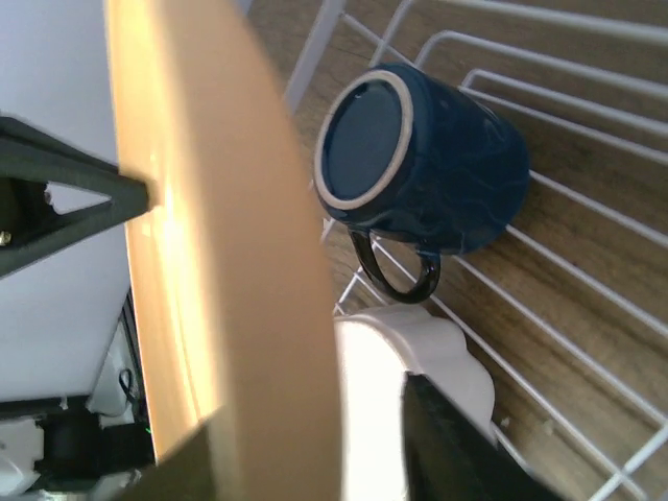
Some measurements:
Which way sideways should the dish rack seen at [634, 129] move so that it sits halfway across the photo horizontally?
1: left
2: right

1

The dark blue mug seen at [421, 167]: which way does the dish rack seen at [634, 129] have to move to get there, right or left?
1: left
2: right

1

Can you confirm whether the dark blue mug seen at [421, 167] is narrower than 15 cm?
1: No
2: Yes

2

